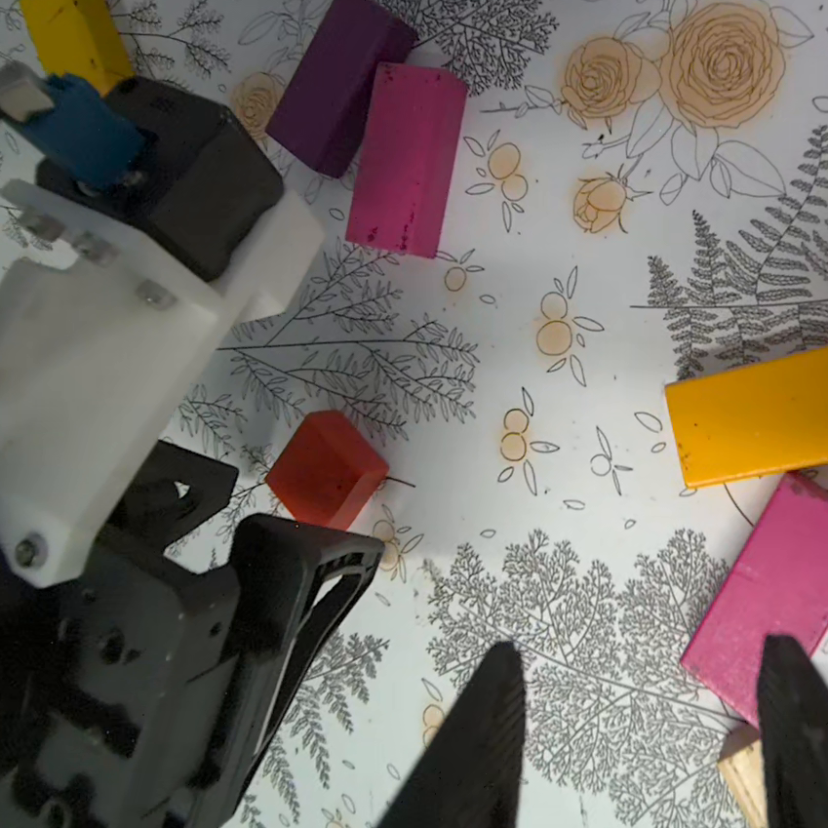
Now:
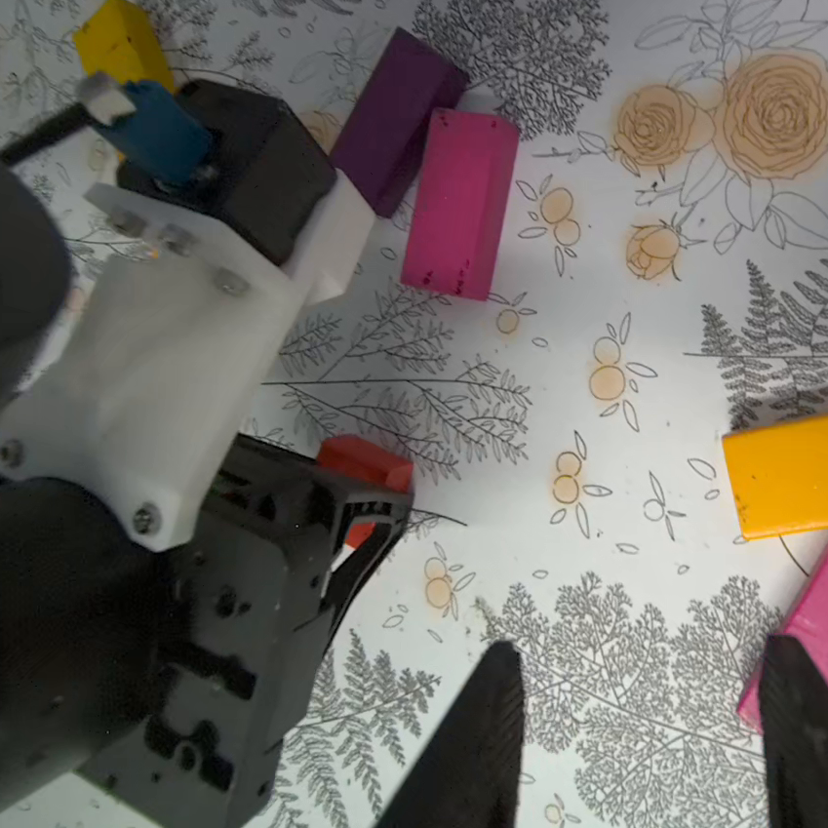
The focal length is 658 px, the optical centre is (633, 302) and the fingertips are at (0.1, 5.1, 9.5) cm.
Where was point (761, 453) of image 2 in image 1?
[704, 403]
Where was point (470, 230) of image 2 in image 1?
[417, 187]
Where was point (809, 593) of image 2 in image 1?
[752, 541]
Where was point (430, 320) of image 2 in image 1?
[378, 280]
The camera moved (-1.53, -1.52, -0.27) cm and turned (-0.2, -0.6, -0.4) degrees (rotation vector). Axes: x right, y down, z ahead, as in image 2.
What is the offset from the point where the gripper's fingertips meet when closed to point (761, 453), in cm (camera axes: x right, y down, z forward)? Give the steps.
Match in image 1: (704, 403)
Lens distortion: small
With the camera's turn undone = (704, 403) rotated by (0.2, 0.6, 0.4) degrees = (710, 401)
Disparity in y = 401 - 453 = -52 px
Pixels from centre = 401 - 302 = 99 px
Depth = (focal length * move down - pixels from centre * move ahead) / disparity = (658 * (-1.52) - 99 * (-0.27)) / (-52) = (-1000.16 - (-26.73)) / (-52) = -973.43 / (-52) = 18.7 cm
Right of the camera ~ 3.6 cm
Down from the camera ~ 4.0 cm
Offset = (right, down, depth) - fingertips = (3.6, 4.0, 18.7) - (0.1, 5.1, 9.5) = (3.5, -1.1, 9.2) cm
Is that point where the fingertips would close? no
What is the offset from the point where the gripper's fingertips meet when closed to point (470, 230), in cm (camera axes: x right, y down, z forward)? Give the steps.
Match in image 1: (417, 187)
Lens distortion: small
With the camera's turn undone = (417, 187) rotated by (0.2, 0.6, 0.4) degrees = (425, 184)
Disparity in y = 184 - 230 = -46 px
Pixels from centre = 184 - 302 = -118 px
Depth = (focal length * move down - pixels from centre * move ahead) / disparity = (658 * (-1.52) - (-118) * (-0.27)) / (-46) = (-1000.16 - 31.86) / (-46) = -1032.02 / (-46) = 22.4 cm
Right of the camera ~ -5.6 cm
Down from the camera ~ -2.3 cm
Offset = (right, down, depth) - fingertips = (-5.6, -2.3, 22.4) - (0.1, 5.1, 9.5) = (-5.7, -7.4, 12.9) cm
Is that point where the fingertips would close? no
